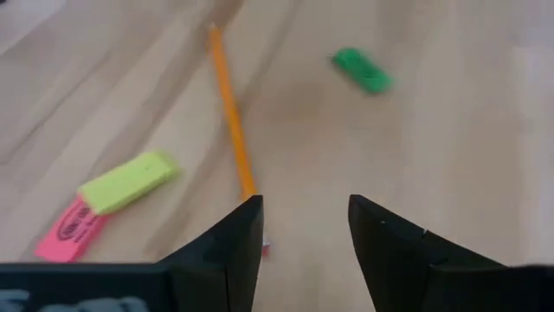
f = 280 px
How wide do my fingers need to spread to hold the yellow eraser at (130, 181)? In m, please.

Approx. 0.023 meters

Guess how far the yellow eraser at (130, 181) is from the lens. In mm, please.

Approx. 159 millimeters

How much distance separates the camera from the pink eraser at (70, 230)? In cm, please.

Approx. 15.2 centimeters

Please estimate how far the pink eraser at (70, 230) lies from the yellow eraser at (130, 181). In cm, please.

Approx. 4.0 centimeters

